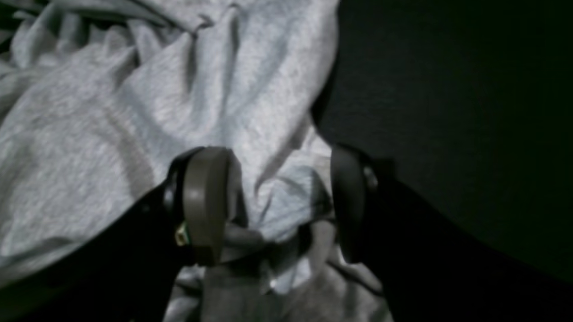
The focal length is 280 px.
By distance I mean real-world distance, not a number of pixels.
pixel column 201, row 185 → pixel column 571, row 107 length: 186 millimetres
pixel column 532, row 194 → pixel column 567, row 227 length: 19 millimetres
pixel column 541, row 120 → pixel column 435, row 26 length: 76 millimetres
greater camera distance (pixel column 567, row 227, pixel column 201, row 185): Pixel column 567, row 227
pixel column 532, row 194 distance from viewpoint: 135 millimetres
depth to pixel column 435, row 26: 169 millimetres
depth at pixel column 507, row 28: 164 millimetres
